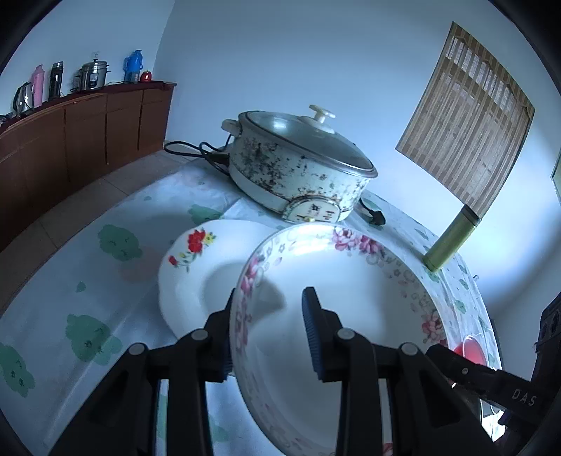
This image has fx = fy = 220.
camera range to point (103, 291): 159 millimetres
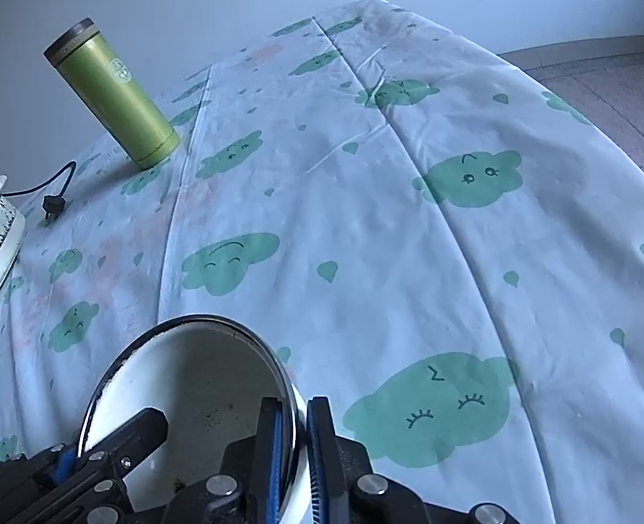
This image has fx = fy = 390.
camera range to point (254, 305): 207 millimetres
